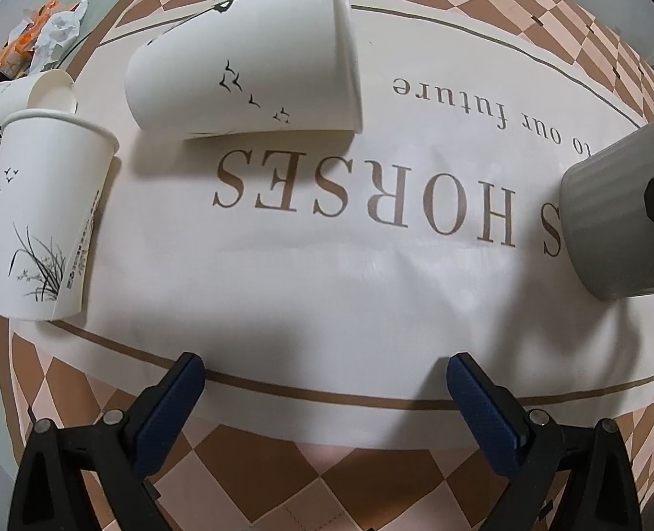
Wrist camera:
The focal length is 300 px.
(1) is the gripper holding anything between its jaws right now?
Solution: No, the jaws are empty.
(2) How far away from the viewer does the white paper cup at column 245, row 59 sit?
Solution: ~7.6 cm
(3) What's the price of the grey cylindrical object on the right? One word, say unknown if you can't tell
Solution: Unknown
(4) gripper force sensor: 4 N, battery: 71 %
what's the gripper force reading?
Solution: 4 N
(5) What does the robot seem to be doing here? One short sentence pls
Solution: It seems to be picking up or tidying cups on a table.
